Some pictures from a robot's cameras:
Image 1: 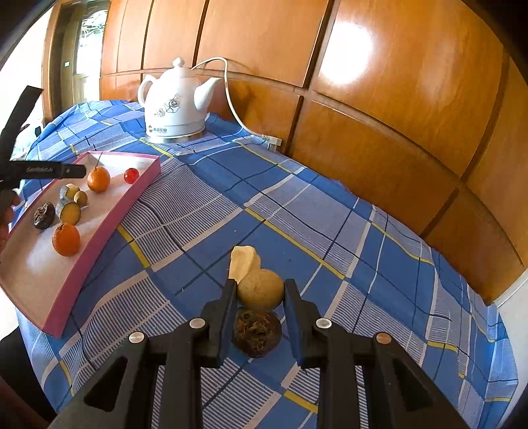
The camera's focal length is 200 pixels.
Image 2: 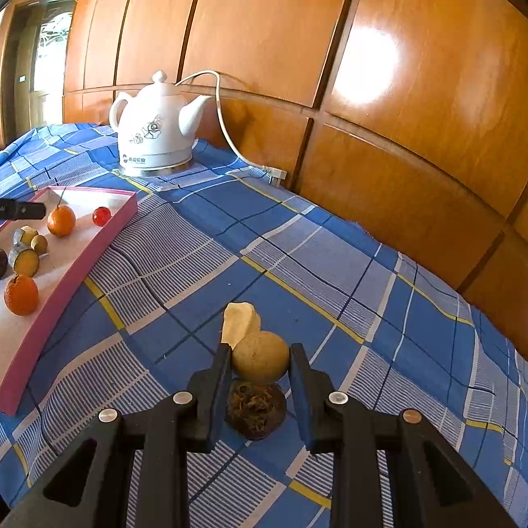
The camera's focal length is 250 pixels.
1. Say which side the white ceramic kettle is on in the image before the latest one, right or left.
left
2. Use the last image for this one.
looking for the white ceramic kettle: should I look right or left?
left
